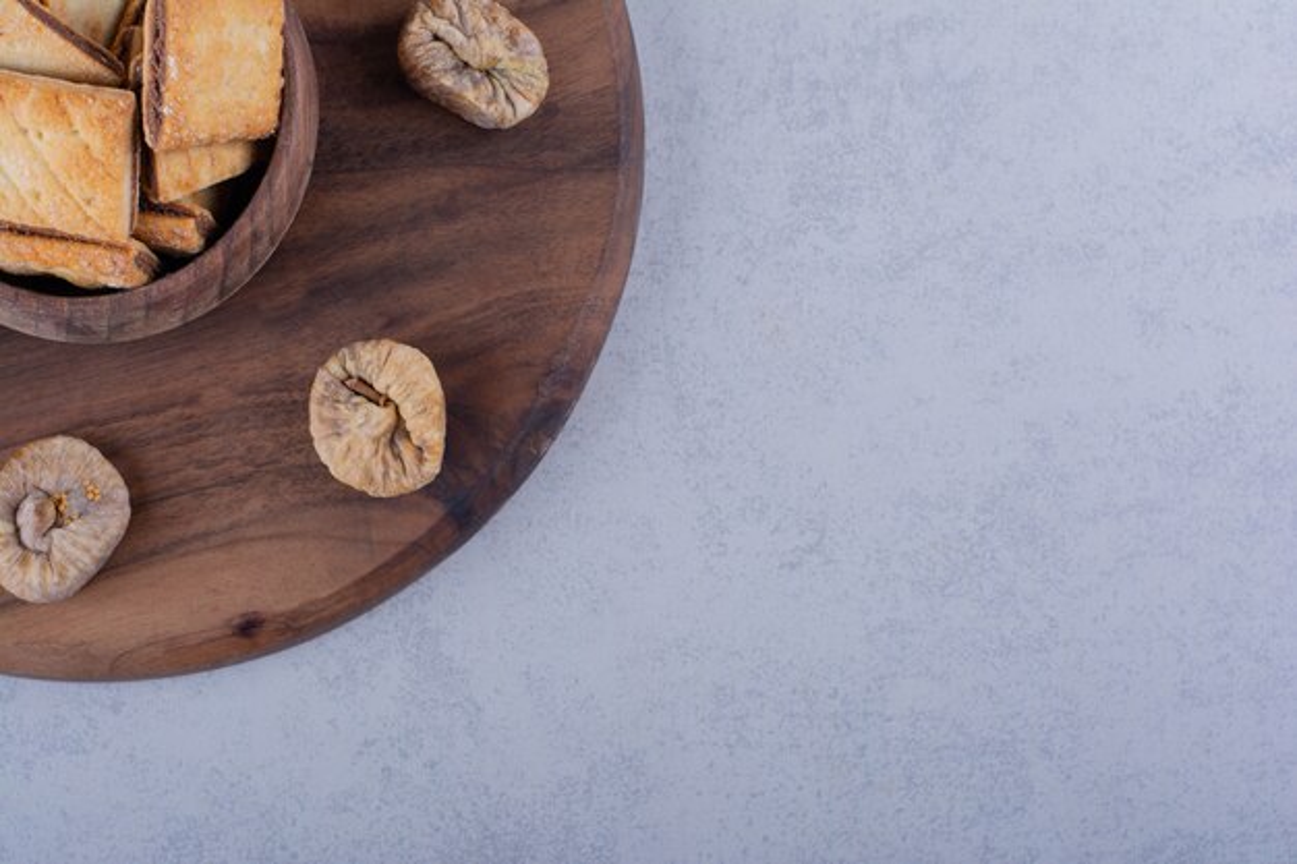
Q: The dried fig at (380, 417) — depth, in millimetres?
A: 587mm
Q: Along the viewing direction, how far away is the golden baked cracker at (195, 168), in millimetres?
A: 529mm
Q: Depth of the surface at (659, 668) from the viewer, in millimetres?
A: 678mm
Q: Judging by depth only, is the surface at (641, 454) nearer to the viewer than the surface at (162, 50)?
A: no
